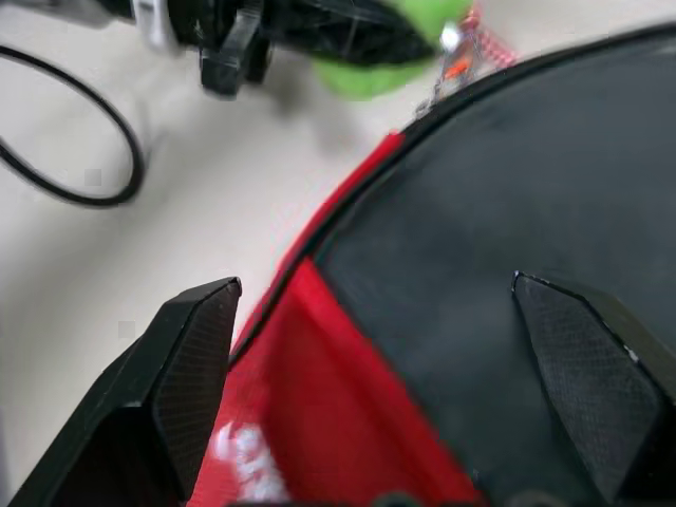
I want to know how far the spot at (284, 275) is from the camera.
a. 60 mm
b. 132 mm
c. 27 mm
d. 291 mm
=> b
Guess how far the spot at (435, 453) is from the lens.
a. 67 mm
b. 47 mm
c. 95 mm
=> c
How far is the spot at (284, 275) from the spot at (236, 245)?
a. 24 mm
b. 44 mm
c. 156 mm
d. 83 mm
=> b
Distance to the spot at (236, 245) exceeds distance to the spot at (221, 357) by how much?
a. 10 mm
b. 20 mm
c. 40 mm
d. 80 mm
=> d
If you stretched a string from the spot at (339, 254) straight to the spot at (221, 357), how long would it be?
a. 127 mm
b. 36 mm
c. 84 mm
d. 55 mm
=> d
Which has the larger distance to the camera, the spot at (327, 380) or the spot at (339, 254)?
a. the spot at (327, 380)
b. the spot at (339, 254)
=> b
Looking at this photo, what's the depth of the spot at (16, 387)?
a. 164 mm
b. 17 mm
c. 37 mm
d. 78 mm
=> a
